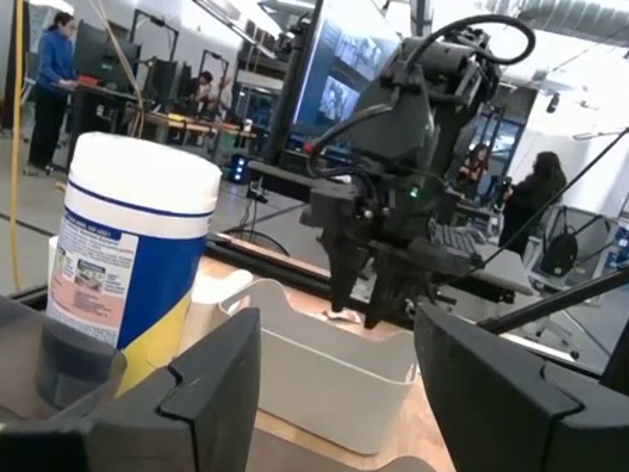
Prompt: The surface at (240,62) is how far from the camera, in cm? Don't use digits.
Response: four hundred eighty-seven centimetres

Prompt: Distance of the surface at (206,446) relative to the surface at (240,62), in cm? Don't use digits.
Response: five hundred twenty-three centimetres

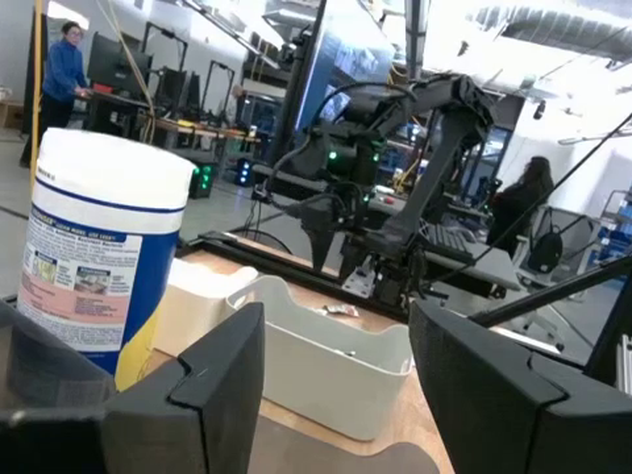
Prompt: The surface at (394,236) is how far from the camera, in cm? Don't use digits.
Response: seventy-three centimetres

Prompt: Distance of the surface at (394,236) relative to the surface at (531,29), in cm? Don't use digits.
Response: four hundred sixty-one centimetres

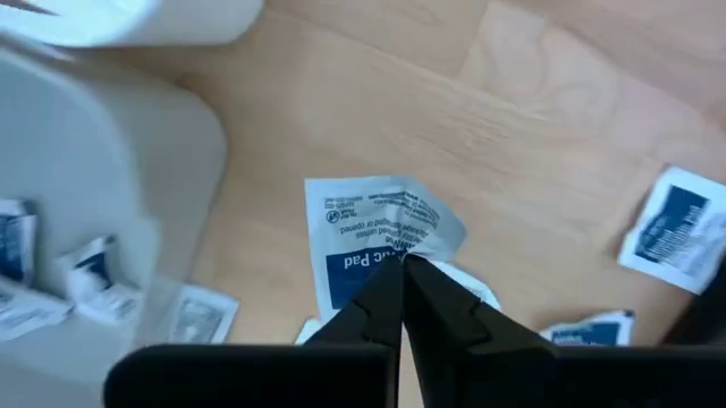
Prompt: The surface at (579,240) is how far from the camera, in cm? Don't use digits.
Response: seventeen centimetres

Prompt: Distance of the surface at (634,68) relative to the surface at (541,271), in cm? Don't use digits.
Response: ten centimetres

